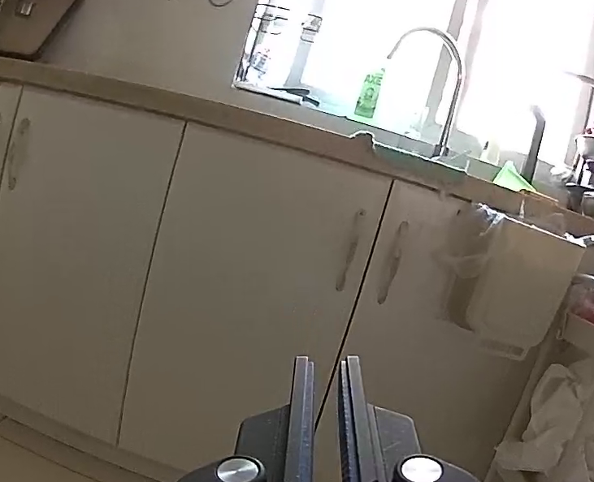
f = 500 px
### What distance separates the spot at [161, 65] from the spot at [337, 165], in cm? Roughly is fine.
81 centimetres

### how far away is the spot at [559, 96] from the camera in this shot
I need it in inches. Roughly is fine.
55 inches

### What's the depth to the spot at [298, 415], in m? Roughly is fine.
0.10 metres

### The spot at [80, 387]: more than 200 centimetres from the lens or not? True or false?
False

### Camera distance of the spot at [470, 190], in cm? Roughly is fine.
82 centimetres

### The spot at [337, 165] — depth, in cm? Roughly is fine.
84 centimetres

